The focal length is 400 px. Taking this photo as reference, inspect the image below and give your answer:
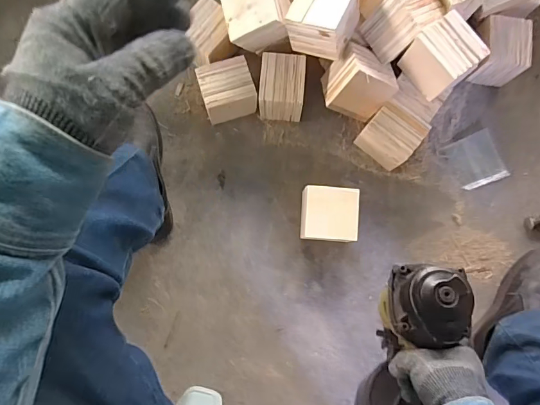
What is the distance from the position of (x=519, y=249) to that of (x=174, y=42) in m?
0.793

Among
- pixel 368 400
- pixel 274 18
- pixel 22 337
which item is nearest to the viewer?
pixel 22 337

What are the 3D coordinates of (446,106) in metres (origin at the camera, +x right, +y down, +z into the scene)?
(0.363, -0.198, 0.824)

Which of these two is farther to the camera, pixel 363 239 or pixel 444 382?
pixel 363 239

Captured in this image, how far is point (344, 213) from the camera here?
704 millimetres

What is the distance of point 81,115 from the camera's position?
216mm

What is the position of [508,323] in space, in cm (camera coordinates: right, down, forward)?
(39.2, 19.9, 65.4)

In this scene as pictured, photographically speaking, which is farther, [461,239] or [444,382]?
[461,239]

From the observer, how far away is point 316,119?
802 mm

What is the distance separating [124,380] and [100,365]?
1.15 inches

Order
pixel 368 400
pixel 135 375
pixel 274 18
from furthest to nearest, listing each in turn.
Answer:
pixel 274 18
pixel 368 400
pixel 135 375

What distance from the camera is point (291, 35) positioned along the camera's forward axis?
0.701 metres

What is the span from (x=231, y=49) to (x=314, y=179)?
0.298 meters

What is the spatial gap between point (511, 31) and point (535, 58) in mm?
156

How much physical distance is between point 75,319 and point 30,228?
0.370 feet

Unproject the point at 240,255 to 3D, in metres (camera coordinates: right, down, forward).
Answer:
(-0.058, 0.103, 0.773)

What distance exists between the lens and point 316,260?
2.514 ft

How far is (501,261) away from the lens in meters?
0.781

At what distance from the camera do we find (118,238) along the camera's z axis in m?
0.475

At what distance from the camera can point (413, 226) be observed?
2.576ft

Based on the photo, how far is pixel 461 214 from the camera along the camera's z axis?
0.779m

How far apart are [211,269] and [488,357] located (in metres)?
0.510

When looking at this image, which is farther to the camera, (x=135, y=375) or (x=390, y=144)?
(x=390, y=144)
